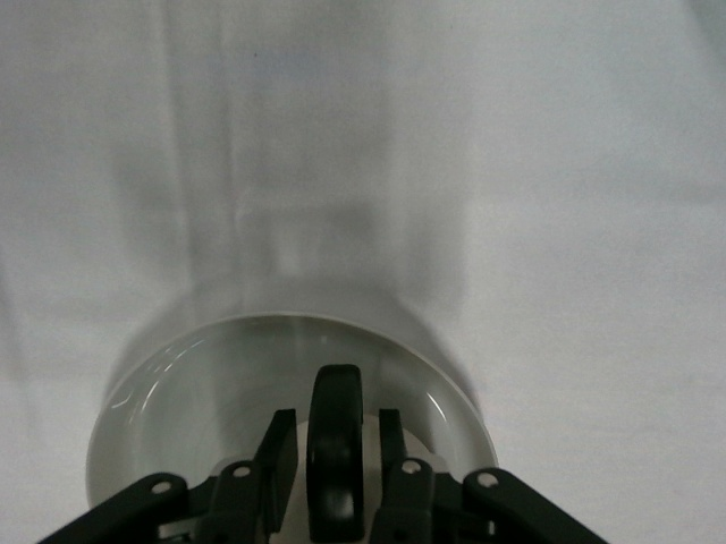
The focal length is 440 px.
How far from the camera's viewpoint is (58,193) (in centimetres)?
18.1

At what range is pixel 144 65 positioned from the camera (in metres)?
0.168

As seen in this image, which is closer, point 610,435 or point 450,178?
point 450,178

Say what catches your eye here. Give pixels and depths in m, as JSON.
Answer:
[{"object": "gray plate", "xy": [205, 387], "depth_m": 0.197}]

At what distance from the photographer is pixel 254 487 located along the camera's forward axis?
10.9 cm

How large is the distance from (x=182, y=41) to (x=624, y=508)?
0.950ft

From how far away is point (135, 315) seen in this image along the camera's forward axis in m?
0.194

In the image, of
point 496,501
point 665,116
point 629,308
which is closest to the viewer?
point 496,501

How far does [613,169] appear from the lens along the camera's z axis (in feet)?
0.573

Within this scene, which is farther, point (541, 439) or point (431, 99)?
point (541, 439)

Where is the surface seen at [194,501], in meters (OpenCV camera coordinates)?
(-0.044, 0.058, 0.111)

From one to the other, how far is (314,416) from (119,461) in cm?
13.1

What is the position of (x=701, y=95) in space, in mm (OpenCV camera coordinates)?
(129, -68, 167)

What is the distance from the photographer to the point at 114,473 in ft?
0.665

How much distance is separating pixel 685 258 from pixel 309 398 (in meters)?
0.173

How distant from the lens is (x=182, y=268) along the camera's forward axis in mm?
188

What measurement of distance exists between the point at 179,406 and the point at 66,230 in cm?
9.1

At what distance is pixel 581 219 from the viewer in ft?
0.590
